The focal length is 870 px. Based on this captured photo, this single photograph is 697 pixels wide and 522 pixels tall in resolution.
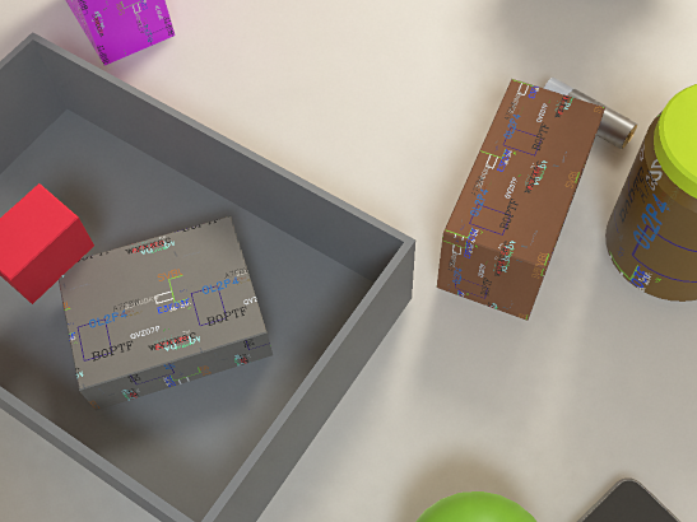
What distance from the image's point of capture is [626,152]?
0.619 m

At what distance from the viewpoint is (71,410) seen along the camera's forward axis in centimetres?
53.5

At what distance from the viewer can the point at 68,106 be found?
2.116ft

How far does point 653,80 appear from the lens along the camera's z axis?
650mm

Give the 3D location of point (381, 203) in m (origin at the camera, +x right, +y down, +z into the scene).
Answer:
(0.023, -0.040, 0.605)

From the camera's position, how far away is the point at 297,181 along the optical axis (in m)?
0.525

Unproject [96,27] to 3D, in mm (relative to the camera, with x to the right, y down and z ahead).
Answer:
(-183, -170, 640)

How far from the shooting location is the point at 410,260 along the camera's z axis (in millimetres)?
516

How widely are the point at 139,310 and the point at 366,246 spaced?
14.2cm

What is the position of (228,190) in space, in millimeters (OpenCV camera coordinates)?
(-81, -48, 593)

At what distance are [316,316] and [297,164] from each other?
0.401 ft

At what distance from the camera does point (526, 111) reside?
55.1 cm

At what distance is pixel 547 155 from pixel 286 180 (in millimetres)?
161

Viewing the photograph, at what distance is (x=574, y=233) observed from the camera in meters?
0.588

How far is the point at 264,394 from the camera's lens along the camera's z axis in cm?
53.6

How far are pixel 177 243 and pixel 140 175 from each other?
9.4 cm
